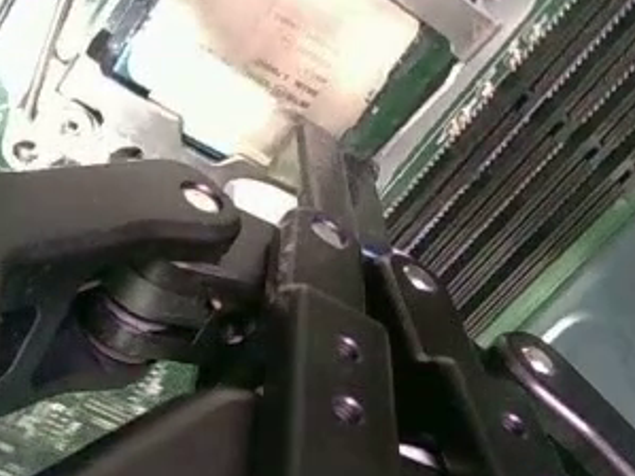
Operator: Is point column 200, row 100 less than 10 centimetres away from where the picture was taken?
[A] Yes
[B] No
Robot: B
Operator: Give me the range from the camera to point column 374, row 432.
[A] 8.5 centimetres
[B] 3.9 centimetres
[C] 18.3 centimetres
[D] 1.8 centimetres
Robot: A
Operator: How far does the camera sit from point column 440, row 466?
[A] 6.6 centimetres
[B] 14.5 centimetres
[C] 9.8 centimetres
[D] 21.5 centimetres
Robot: C
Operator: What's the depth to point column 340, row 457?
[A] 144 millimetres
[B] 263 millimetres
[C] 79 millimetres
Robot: C
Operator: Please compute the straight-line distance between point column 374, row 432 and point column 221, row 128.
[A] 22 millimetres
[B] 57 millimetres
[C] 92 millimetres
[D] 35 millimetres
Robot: C
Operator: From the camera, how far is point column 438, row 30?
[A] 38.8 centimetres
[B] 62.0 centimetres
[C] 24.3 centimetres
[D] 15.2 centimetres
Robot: D
